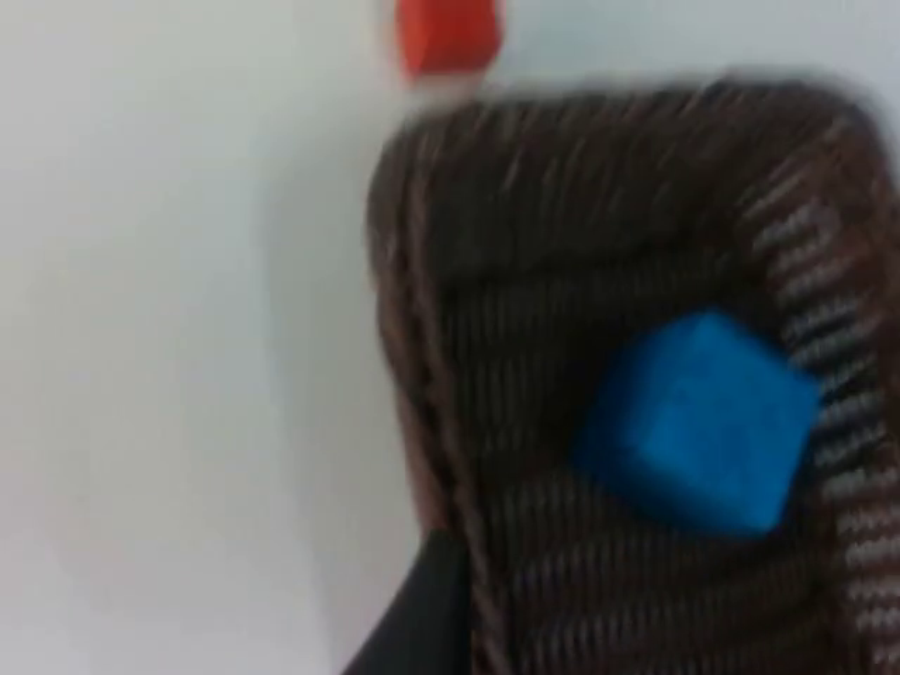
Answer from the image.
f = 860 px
Prompt: How far should the jaws open to grab the small blue block near x=701, y=418? In centimeters, please.
Response: 6.9 cm

Prompt: What is the depth value of the red block near x=447, y=35? In centimeters, please.
Response: 30.1 cm

